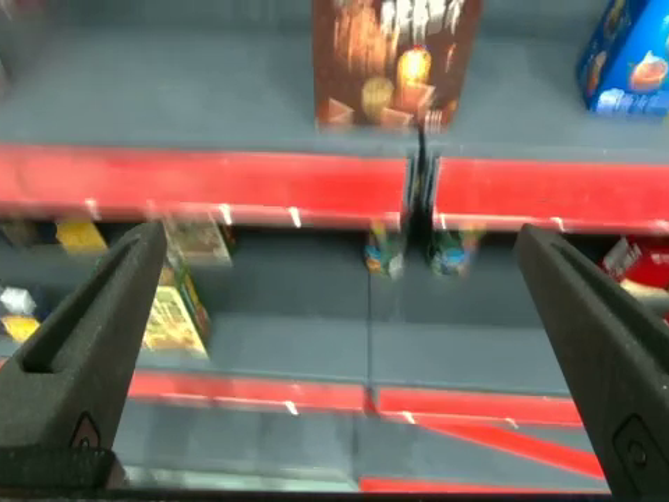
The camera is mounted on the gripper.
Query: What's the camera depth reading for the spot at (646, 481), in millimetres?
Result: 77
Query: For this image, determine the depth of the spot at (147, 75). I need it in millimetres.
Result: 333
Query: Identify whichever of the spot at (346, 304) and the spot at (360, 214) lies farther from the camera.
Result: spot at (346, 304)
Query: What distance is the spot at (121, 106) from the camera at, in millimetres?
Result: 315
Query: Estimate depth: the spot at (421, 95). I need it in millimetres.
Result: 298
